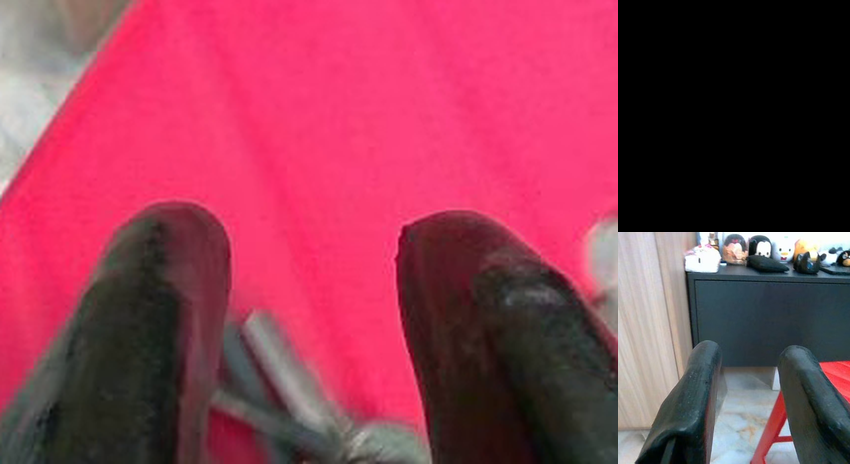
between the red stool near [486, 58] and the spot at [569, 371] which is further from camera
red stool near [486, 58]
How far does the camera sit from the spot at [286, 446], in centimeters? Round it.
14
Which is farther out, the spot at [163, 401] or the spot at [159, 167]?
spot at [159, 167]
Check which of the spot at [419, 11] and the spot at [171, 310] is farther from the camera.
spot at [419, 11]
How far away does the spot at [517, 179] sit from the point where this was shot, in centimeters? Round it.
17
I want to know how far the spot at [569, 371] is from the red stool near [486, 58]. [centimeters] Round it.
13
